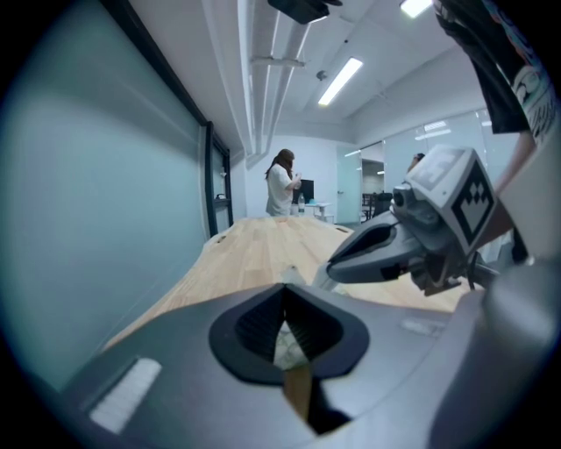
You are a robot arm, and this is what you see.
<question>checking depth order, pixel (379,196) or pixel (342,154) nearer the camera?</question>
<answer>Pixel (379,196) is in front.</answer>
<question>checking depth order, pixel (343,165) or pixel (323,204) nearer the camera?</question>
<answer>Pixel (323,204) is in front.</answer>
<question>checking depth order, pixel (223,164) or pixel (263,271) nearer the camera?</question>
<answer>Pixel (263,271) is in front.</answer>
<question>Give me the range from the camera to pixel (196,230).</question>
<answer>Maybe 1.02 m.</answer>
